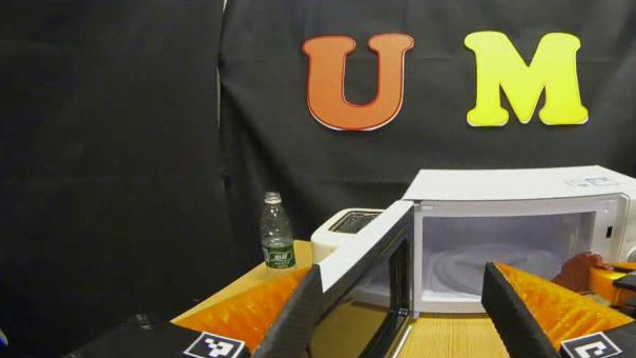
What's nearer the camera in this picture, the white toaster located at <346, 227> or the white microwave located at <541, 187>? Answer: white microwave
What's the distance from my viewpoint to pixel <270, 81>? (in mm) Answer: 896
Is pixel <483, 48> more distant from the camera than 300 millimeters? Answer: yes
